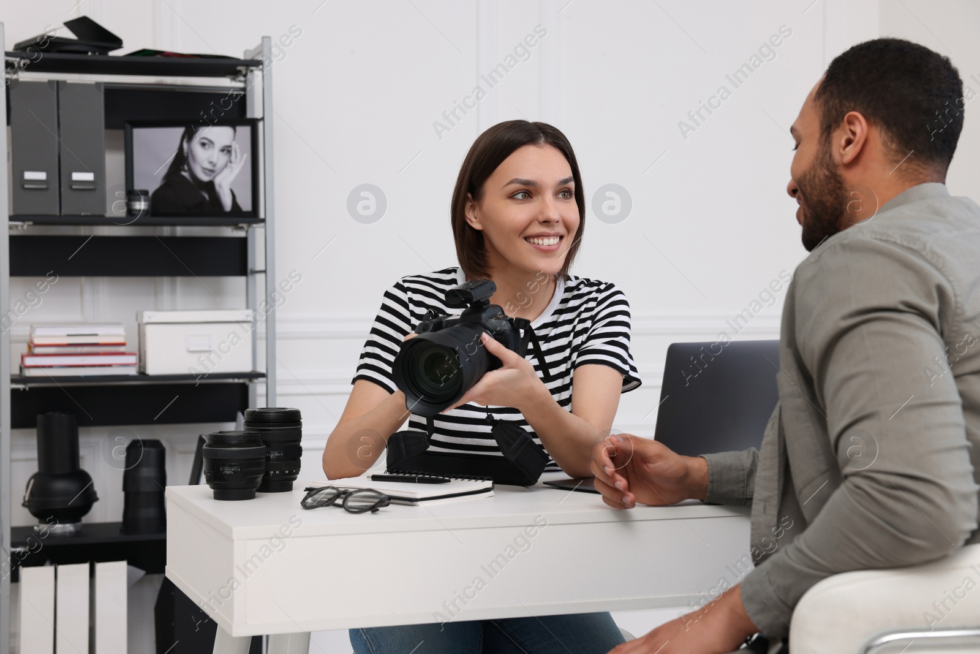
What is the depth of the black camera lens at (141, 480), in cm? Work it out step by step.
Endpoints: (143, 439), (143, 533)
Actual span: about 26.2 cm
Apparent span = 533 - 439 = 94 px
Focal length: about 910 px
Depth = focal length * actual span / apparent span = 910 * 26.2 / 94 = 253.6 cm
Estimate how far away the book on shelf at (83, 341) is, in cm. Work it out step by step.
Endpoints: (28, 340), (126, 340)
Actual span: about 26.3 cm
Apparent span = 126 - 28 = 98 px
Depth = focal length * actual span / apparent span = 910 * 26.3 / 98 = 244.2 cm
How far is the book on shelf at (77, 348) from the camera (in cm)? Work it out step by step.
Endpoints: (28, 348), (125, 348)
Actual span: about 26.3 cm
Apparent span = 125 - 28 = 97 px
Depth = focal length * actual span / apparent span = 910 * 26.3 / 97 = 246.7 cm
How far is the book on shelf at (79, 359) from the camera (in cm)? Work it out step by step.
Endpoints: (21, 360), (136, 358)
Actual span: about 31.0 cm
Apparent span = sqrt((136 - 21)^2 + (360 - 358)^2) = 115 px
Depth = focal length * actual span / apparent span = 910 * 31.0 / 115 = 245.3 cm
